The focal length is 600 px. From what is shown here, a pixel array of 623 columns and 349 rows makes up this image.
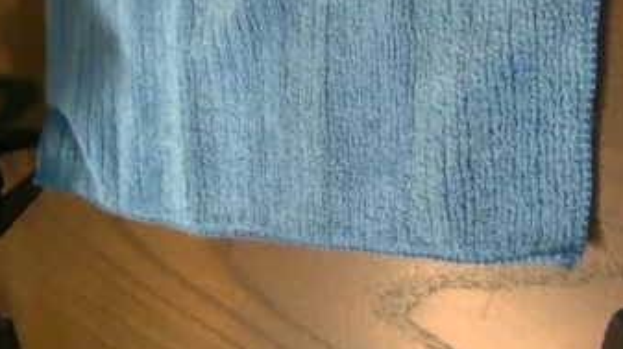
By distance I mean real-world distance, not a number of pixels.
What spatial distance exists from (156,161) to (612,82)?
0.214 meters

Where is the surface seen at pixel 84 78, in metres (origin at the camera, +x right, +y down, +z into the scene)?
(-0.130, -0.055, 0.337)

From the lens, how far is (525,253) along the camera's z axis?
7.72 inches

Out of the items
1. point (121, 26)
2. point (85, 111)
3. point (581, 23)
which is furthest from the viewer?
point (85, 111)

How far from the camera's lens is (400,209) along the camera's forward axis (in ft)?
0.731

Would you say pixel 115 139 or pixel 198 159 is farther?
pixel 115 139

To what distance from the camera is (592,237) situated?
0.183m

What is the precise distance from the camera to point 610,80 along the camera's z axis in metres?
0.175

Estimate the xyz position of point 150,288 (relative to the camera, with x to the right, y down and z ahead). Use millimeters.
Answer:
(-85, 60, 321)

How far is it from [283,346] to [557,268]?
0.126 m

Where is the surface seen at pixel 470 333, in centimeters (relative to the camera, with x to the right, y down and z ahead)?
(5.5, 5.5, 21.2)

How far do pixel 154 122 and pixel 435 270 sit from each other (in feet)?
0.536

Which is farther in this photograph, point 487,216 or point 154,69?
point 154,69

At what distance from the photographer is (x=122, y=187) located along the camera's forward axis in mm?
327

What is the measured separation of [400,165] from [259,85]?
7.5cm

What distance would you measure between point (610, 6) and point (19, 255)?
1.258ft

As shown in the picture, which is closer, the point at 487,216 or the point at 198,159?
the point at 487,216

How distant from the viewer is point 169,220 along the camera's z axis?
30.5 cm

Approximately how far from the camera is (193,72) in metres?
0.283

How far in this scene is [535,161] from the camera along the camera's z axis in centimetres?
19.0

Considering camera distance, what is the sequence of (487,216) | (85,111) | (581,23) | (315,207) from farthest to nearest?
(85,111), (315,207), (487,216), (581,23)

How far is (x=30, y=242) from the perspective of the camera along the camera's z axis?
1.299 ft
